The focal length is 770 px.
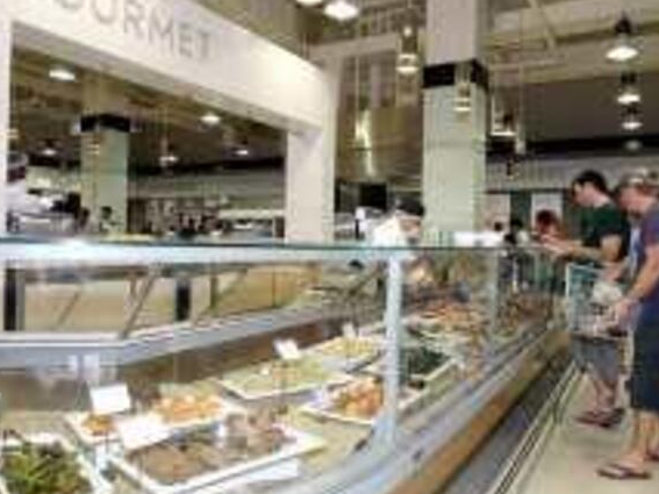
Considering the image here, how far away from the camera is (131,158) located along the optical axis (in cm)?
2510

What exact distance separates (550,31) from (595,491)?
22.1ft

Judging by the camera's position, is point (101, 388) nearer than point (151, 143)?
Yes

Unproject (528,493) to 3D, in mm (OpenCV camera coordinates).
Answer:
(965, 1196, 3715)

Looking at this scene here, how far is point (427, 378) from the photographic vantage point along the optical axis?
128 inches

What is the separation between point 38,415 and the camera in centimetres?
267

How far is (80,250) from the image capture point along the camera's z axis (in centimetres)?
155

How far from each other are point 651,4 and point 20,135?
1693 cm

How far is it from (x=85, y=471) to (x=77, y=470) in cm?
2

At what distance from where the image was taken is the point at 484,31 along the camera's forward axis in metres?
8.93

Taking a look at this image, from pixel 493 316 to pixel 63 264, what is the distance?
323 cm

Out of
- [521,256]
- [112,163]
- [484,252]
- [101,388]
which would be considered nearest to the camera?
[101,388]

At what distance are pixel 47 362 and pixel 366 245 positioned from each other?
4.63 feet

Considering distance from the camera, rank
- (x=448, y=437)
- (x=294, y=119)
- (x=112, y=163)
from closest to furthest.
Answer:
(x=448, y=437)
(x=294, y=119)
(x=112, y=163)

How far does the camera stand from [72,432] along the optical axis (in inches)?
95.4

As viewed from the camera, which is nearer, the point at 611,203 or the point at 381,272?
the point at 381,272

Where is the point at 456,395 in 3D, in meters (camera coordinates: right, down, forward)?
(0.58, 0.68, 3.52)

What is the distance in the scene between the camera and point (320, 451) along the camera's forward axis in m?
2.48

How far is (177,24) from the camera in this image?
6.70 metres

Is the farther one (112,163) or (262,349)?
(112,163)

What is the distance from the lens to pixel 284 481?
219cm

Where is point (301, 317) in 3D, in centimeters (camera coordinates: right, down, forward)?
(-14, 36, 393)

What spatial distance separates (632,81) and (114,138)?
7.82m
